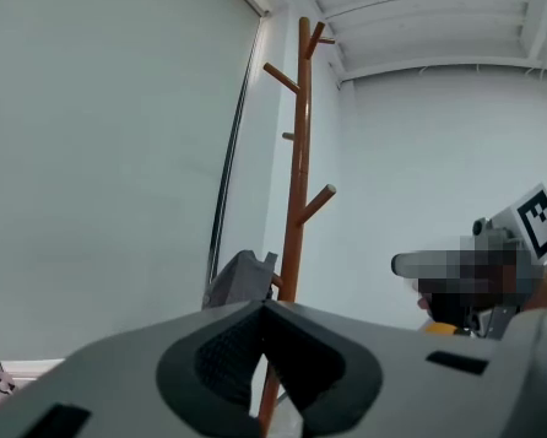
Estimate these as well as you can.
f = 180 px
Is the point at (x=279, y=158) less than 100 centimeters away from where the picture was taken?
yes

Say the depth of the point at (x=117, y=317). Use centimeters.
45.3 centimeters from the camera.

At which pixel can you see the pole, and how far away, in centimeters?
(x=298, y=182), 32.0 centimeters

